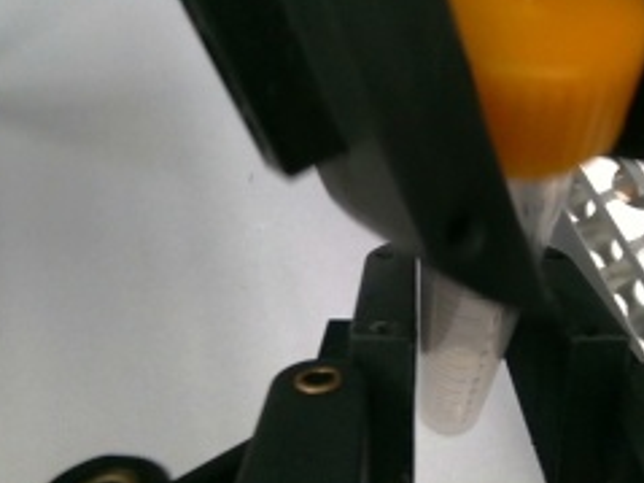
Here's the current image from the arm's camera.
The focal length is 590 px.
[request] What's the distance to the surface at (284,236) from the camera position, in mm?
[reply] Around 254 millimeters.
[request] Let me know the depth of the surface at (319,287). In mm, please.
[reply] I'd say 241 millimeters.
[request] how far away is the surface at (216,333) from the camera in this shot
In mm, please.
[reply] Its depth is about 240 millimeters.
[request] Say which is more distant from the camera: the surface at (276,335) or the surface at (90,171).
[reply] Looks like the surface at (90,171).
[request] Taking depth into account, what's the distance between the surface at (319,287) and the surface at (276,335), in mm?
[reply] Best guess: 26 millimeters.
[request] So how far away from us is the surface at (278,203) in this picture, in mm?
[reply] 261 millimeters, roughly.
